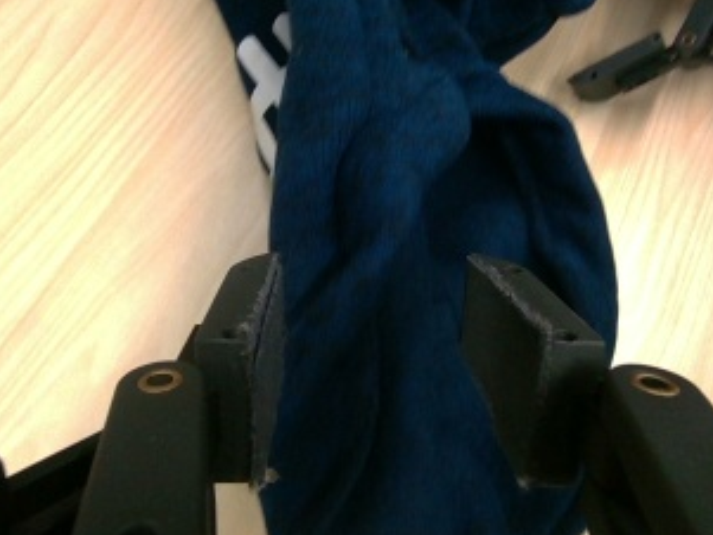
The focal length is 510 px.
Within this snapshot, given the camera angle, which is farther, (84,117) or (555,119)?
(84,117)

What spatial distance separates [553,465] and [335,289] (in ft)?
0.32

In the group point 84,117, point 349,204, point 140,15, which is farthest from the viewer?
point 140,15

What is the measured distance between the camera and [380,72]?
188 millimetres

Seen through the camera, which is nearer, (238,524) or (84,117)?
(238,524)

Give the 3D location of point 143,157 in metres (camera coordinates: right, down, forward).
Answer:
(-0.096, -0.050, 0.225)

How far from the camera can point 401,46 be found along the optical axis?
0.20 m

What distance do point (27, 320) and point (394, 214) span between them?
0.15 m

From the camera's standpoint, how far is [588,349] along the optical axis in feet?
0.24

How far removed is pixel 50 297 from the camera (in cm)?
20.1

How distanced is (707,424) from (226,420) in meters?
0.06

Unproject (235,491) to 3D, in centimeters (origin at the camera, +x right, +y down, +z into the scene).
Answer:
(-4.5, 8.2, 18.7)

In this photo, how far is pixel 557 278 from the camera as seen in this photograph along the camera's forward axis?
0.698ft

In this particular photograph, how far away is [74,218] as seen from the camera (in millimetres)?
212

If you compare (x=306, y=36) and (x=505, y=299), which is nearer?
(x=505, y=299)

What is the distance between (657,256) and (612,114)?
0.08m

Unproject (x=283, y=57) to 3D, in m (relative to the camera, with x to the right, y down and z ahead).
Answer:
(-0.034, -0.097, 0.233)

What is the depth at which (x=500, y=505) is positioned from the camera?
189mm

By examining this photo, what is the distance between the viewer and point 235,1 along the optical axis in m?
0.25

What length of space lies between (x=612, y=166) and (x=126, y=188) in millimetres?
227

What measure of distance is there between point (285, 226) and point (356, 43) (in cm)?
7.3

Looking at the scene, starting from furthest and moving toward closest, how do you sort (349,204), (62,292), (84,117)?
(84,117), (62,292), (349,204)

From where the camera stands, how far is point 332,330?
16.4 centimetres
